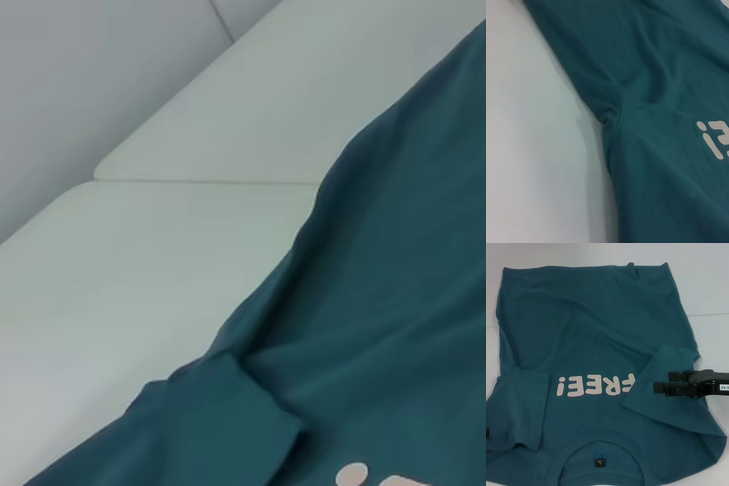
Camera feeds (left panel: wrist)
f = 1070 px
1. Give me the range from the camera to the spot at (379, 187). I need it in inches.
About 24 inches
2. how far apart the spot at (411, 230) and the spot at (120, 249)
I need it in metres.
About 0.26 metres
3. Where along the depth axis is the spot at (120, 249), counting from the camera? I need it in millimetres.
About 742 millimetres
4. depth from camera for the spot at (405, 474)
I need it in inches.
About 16 inches
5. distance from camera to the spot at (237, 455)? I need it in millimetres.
About 459 millimetres
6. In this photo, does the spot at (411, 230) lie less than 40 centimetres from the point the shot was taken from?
No
